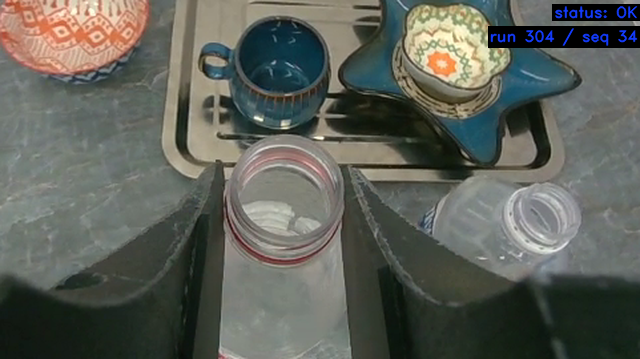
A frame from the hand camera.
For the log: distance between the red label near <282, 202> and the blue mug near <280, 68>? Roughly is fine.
32 centimetres

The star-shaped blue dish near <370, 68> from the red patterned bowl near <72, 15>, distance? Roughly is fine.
27 centimetres

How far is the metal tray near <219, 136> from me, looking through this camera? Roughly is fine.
44 centimetres

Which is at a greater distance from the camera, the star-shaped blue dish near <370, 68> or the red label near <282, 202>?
The star-shaped blue dish

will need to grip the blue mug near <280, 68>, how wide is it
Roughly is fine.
8 centimetres

